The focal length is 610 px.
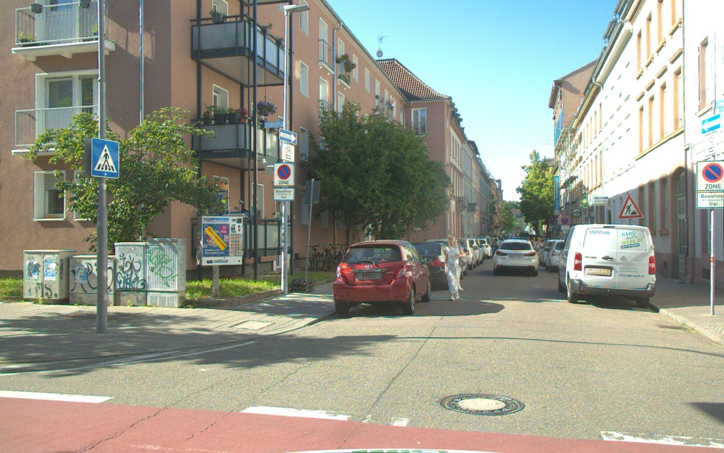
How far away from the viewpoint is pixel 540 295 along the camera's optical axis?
16384mm

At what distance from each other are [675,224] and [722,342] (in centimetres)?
1436

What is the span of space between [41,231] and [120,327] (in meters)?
9.15

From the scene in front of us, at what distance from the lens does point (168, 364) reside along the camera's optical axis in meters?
7.84

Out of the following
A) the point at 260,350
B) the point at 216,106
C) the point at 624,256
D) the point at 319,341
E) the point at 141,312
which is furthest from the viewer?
the point at 216,106

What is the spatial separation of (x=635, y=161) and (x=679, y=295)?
15377 millimetres

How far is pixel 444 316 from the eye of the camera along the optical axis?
39.4 ft

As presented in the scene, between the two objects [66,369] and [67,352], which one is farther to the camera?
[67,352]

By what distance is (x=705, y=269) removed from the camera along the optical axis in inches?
734

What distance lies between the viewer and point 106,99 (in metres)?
17.5

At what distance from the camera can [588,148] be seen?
48.7 metres

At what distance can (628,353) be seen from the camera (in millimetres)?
8180

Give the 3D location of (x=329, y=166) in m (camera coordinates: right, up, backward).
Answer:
(-1.71, 2.33, -26.58)

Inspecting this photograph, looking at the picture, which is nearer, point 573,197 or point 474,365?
point 474,365

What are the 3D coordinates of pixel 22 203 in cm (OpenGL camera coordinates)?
(-1031, 56, -1818)

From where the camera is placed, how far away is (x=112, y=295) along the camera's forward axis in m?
13.2

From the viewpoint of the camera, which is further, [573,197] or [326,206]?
[573,197]

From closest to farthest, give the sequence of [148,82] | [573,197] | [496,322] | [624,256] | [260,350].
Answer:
[260,350] < [496,322] < [624,256] < [148,82] < [573,197]

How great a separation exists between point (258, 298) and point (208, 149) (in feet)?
18.1

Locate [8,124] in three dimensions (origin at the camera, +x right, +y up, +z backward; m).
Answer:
(-10.85, 2.81, -18.38)

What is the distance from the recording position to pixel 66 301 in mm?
13795

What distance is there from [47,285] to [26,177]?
6.22 m

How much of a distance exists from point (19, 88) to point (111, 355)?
13.2 m
